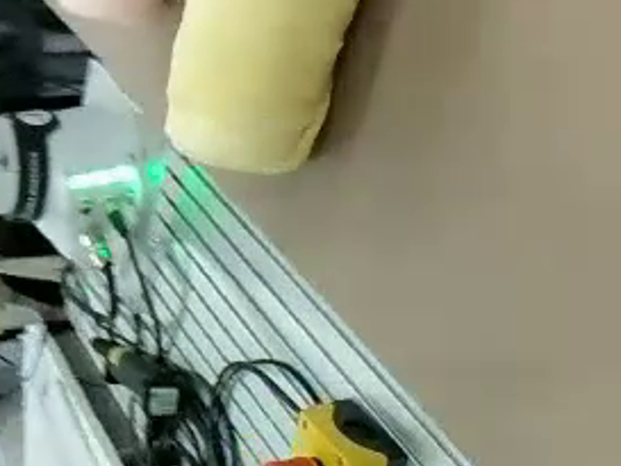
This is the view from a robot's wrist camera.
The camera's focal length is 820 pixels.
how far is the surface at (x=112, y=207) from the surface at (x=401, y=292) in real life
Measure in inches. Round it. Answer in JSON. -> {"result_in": 23}
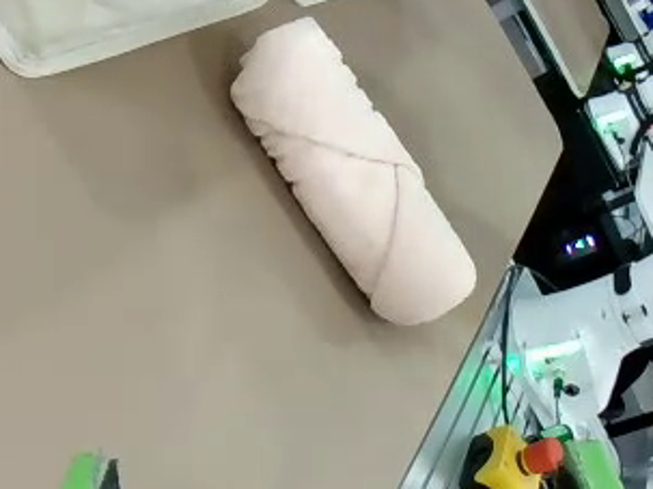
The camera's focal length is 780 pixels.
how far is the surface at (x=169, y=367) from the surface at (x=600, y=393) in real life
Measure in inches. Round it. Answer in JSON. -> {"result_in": 32}
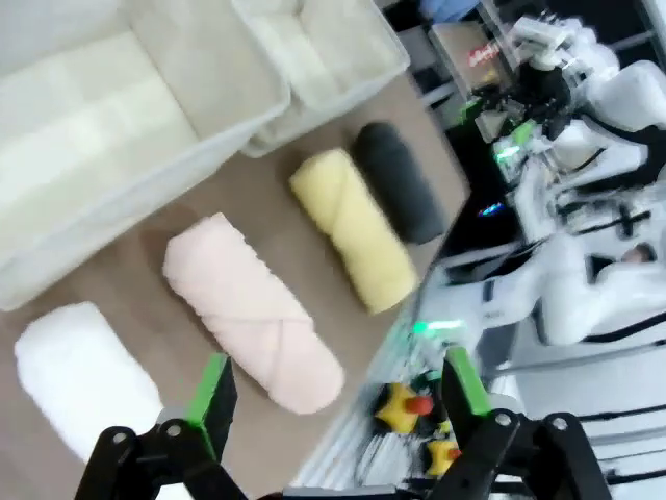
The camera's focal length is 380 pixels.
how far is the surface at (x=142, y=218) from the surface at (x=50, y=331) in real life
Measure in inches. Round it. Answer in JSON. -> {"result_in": 6}
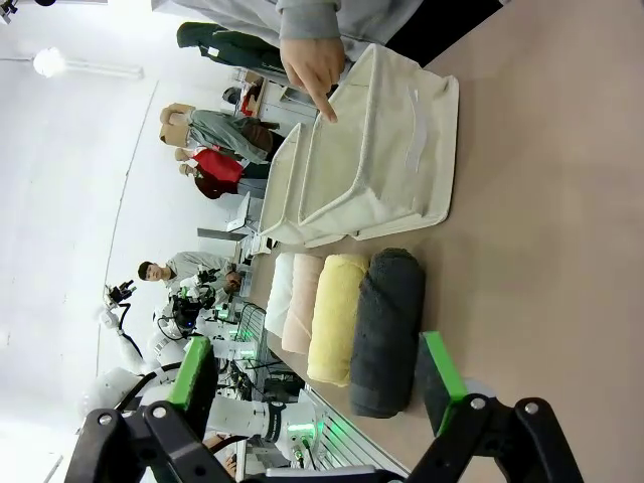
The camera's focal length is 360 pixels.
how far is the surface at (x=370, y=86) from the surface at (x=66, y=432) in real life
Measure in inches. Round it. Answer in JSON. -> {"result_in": 216}
